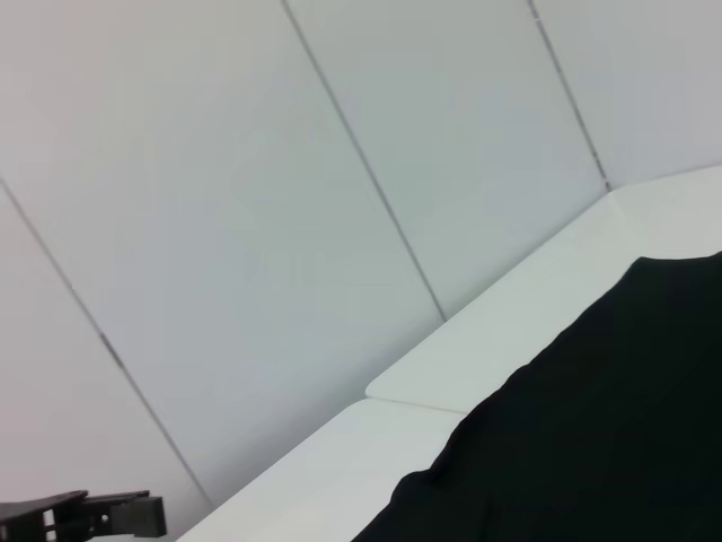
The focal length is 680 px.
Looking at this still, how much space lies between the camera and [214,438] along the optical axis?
828 mm

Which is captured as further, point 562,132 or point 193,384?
point 562,132

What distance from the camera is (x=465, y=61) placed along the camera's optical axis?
986 mm

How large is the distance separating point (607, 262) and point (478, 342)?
0.194 metres

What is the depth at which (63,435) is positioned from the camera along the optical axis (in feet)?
2.463

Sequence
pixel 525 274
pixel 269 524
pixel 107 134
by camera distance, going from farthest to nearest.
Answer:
pixel 525 274
pixel 107 134
pixel 269 524

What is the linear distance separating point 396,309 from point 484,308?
119 millimetres

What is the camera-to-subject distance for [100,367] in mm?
768

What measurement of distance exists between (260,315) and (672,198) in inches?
23.08

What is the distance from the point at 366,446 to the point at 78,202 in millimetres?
408

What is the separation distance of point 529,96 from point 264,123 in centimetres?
43.0

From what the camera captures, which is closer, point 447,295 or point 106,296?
point 106,296

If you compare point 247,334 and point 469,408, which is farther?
point 247,334

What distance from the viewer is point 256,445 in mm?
851

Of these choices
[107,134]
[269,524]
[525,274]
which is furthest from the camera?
[525,274]

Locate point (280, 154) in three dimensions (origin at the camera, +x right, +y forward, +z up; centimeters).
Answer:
(-10.9, 85.8, 15.0)

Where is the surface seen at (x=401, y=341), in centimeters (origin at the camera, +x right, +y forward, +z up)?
(4.6, 94.2, -9.4)

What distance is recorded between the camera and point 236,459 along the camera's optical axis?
83.9 centimetres

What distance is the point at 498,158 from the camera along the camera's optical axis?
3.338 feet

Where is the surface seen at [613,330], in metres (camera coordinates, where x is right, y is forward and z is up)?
(0.242, 0.676, -0.056)

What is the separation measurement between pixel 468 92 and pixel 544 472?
623mm

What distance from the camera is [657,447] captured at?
487 millimetres

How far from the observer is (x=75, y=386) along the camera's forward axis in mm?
756
